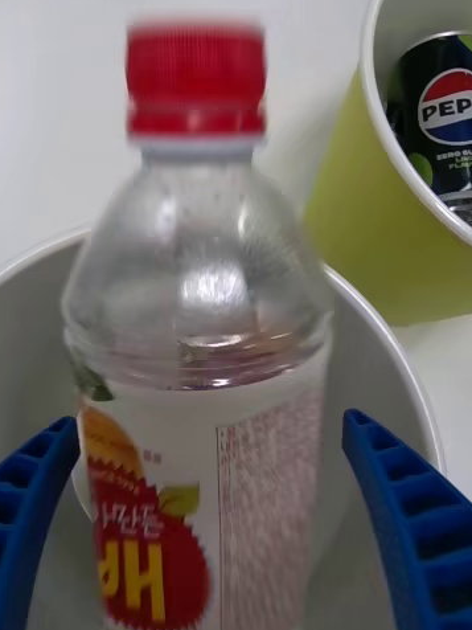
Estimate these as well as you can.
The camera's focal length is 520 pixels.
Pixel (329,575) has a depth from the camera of 24.3 cm.
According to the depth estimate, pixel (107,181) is 41.7 cm from the camera.
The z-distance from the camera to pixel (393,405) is 21.6 cm.
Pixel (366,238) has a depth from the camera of 30.0 cm.
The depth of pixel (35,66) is 42.5 cm.
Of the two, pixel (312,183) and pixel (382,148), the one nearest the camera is pixel (382,148).
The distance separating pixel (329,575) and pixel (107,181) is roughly 32.2 cm.
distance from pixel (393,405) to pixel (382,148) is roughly 11.1 cm
